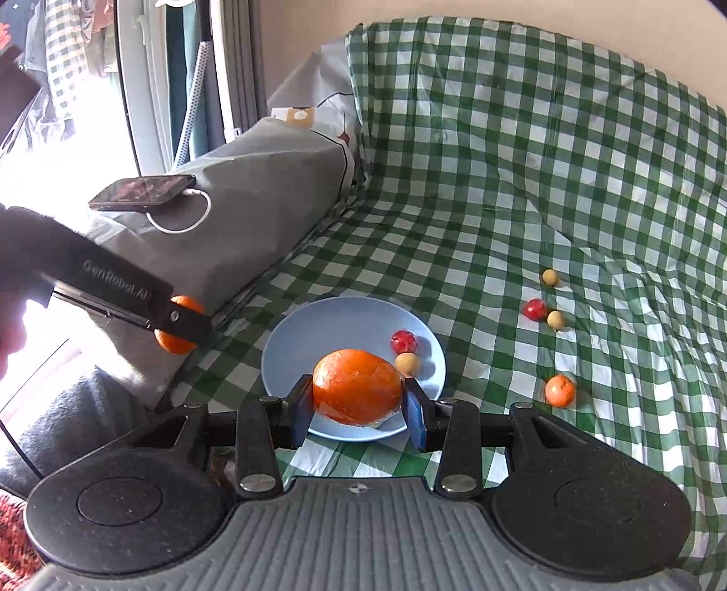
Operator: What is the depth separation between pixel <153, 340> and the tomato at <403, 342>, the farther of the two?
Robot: Just about 76 mm.
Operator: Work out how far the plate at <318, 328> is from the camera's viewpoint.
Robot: Roughly 397 mm.
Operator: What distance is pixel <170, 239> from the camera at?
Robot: Close to 321 mm.
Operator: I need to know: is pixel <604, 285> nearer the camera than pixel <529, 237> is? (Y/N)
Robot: Y
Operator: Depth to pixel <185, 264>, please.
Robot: Approximately 326 mm.
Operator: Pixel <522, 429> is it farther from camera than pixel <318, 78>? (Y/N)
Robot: N
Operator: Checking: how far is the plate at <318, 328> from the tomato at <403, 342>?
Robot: ~101 mm
